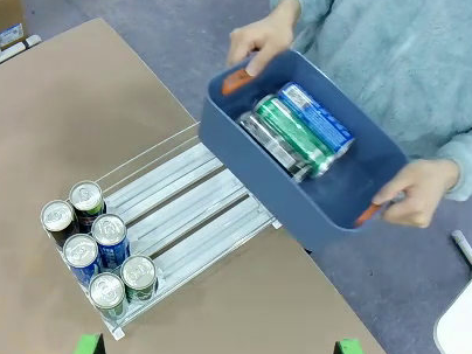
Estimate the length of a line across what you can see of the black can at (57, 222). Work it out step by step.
Real size ≈ 5.3 cm
Edges: (46, 232), (73, 210)
Size in the image = √((73 - 46)² + (232 - 210)²) = 35 px
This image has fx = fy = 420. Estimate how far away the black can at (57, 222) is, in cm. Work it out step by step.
Depth = focal length · real size / size in the image = 420 · 5.3 / 35 = 63.6 cm
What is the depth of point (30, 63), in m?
0.861
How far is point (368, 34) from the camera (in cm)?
63.1
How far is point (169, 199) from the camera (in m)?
0.789
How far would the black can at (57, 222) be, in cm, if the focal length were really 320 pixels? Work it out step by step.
Depth = focal length · real size / size in the image = 320 · 5.3 / 35 = 48.5 cm
